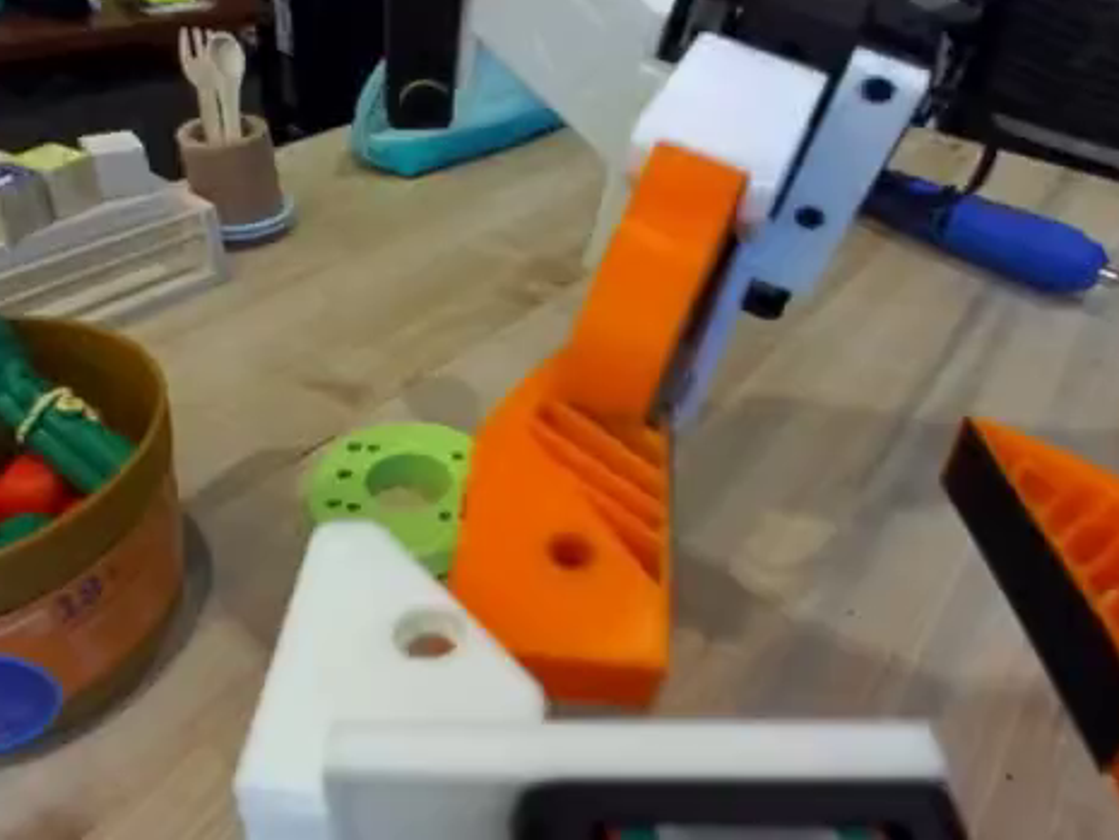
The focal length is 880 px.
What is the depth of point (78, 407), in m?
0.306
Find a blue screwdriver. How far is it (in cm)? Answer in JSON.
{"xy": [1007, 239], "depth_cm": 61.1}
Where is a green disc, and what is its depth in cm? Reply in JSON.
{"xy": [391, 470], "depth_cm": 40.7}
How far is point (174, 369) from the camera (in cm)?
47.8
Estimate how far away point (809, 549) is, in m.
0.402
